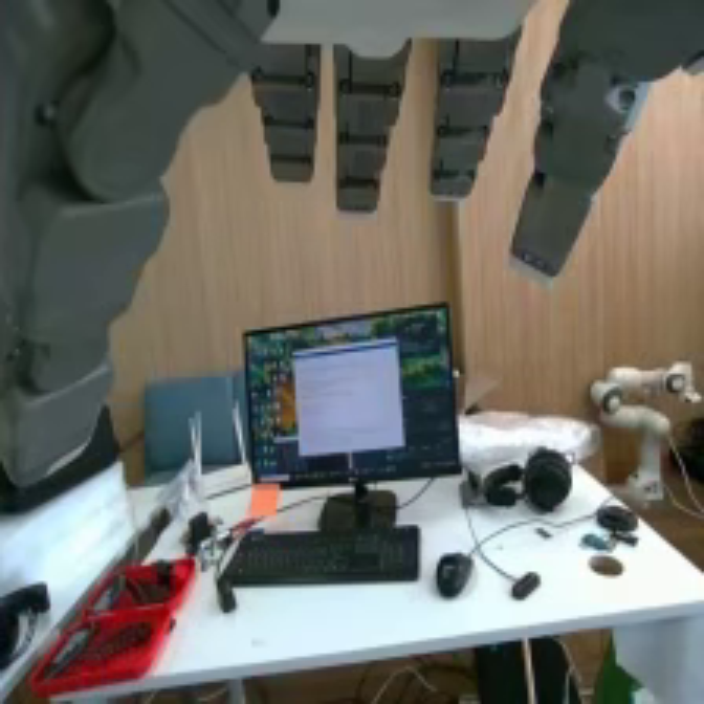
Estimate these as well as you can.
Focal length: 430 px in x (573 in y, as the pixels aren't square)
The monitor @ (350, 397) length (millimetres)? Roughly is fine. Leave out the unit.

531

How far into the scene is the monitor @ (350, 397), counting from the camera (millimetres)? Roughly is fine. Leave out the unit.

1103

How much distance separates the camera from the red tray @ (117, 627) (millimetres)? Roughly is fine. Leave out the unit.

851

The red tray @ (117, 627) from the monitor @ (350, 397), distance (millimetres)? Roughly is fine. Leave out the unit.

617

